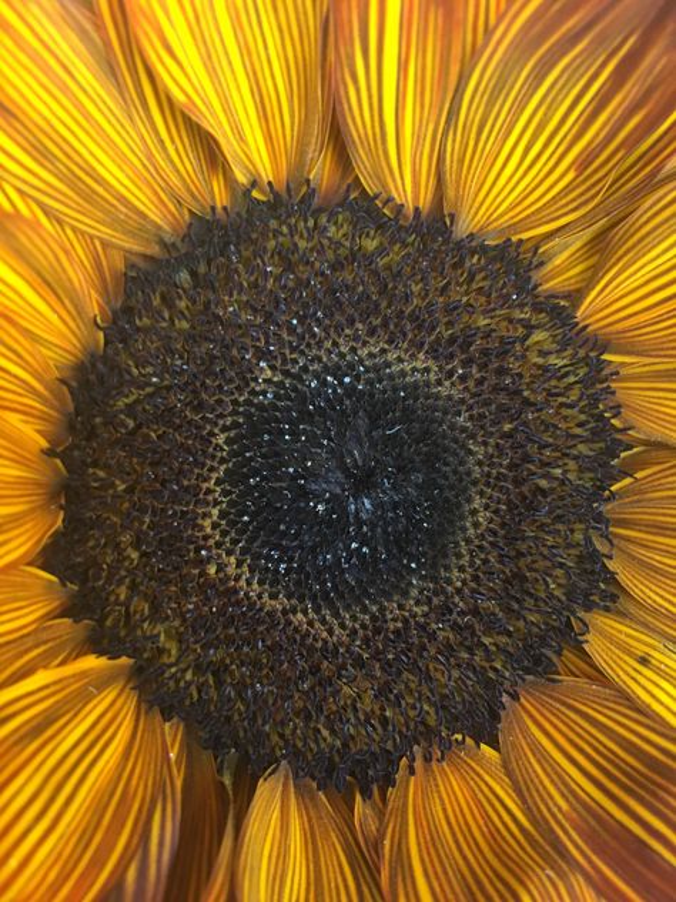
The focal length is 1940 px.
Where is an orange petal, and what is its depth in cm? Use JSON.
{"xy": [467, 837], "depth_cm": 29.3}
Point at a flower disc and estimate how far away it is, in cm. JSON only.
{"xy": [337, 484], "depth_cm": 26.5}
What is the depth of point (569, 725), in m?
0.30
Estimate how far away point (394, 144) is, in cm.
28.6
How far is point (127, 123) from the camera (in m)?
0.27
